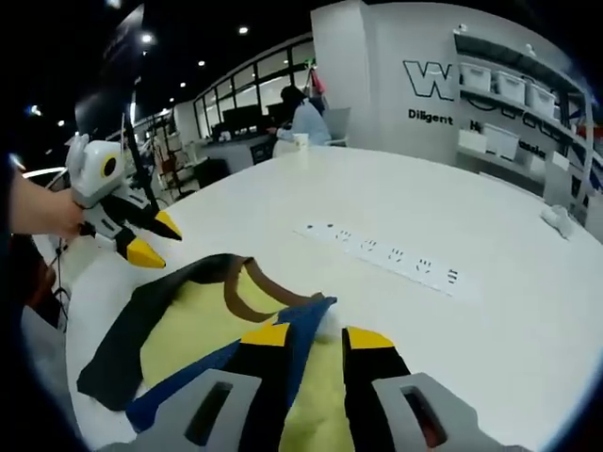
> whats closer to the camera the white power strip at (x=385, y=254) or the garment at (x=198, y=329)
garment
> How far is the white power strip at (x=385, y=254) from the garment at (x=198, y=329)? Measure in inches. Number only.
9.7
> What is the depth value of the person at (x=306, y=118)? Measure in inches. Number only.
65.2
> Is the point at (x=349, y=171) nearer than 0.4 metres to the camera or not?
No
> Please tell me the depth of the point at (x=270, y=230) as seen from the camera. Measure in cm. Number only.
33.1
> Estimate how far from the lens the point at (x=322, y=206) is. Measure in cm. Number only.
38.0
